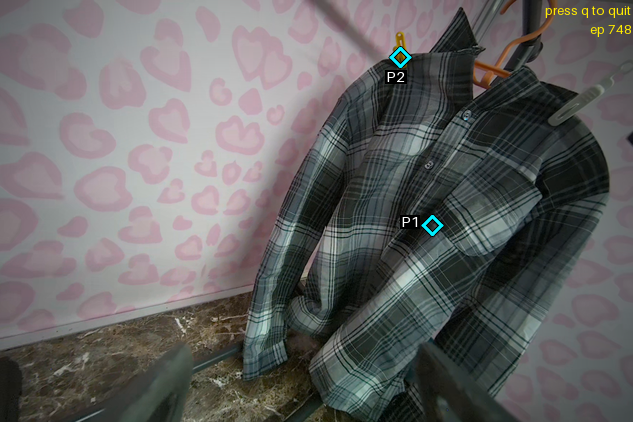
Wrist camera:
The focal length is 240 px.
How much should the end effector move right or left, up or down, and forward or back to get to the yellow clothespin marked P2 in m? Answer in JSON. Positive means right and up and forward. {"right_m": 0.142, "up_m": 0.122, "forward_m": 0.348}
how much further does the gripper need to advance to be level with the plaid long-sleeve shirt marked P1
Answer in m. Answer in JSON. {"estimate_m": 0.220}
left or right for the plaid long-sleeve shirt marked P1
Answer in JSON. {"estimate": "right"}
